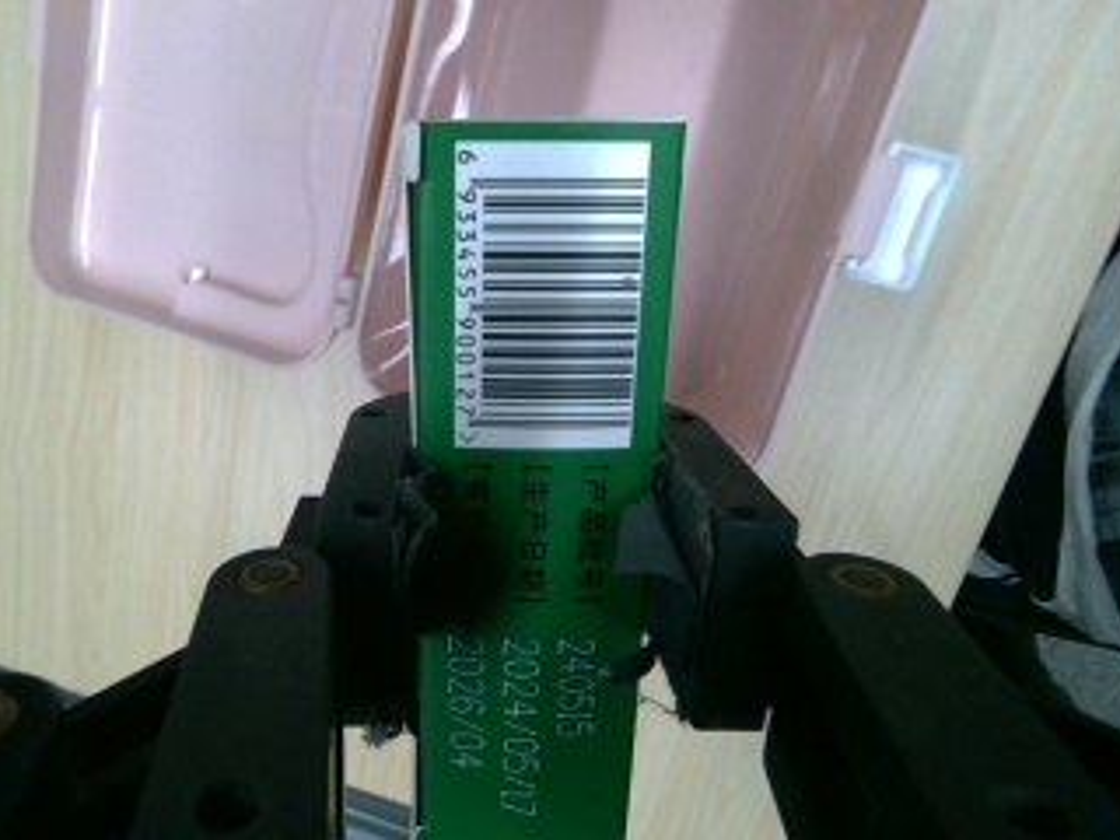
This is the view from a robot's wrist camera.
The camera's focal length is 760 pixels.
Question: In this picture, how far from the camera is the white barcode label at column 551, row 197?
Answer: 3.3 in.

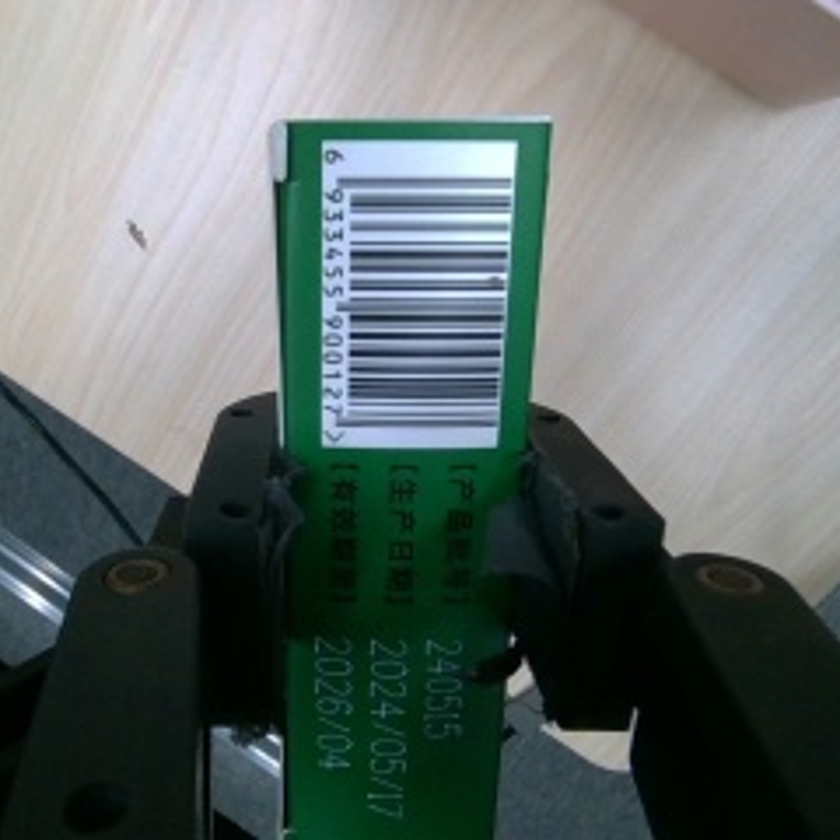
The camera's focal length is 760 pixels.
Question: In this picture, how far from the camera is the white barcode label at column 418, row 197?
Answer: 3.3 in.

